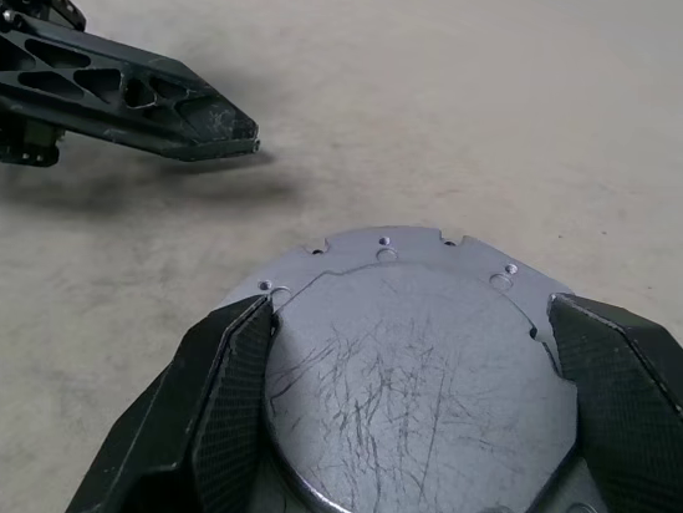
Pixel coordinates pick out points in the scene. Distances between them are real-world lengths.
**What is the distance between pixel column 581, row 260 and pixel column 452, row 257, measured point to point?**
As the crow flies, pixel column 581, row 260 to pixel column 452, row 257 is 58 millimetres.

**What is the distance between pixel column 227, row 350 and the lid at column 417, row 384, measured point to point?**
As the crow flies, pixel column 227, row 350 to the lid at column 417, row 384 is 36 millimetres.

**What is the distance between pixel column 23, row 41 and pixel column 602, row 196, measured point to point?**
As the crow flies, pixel column 23, row 41 to pixel column 602, row 196 is 190 millimetres.

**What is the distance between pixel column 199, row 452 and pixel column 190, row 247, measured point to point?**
As the crow flies, pixel column 199, row 452 to pixel column 190, row 247 is 101 millimetres.

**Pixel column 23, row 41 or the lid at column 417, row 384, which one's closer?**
Of the lid at column 417, row 384 and pixel column 23, row 41, nearest the camera position is the lid at column 417, row 384.

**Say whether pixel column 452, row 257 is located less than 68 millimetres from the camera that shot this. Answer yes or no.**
No

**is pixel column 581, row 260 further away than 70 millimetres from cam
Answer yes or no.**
Yes

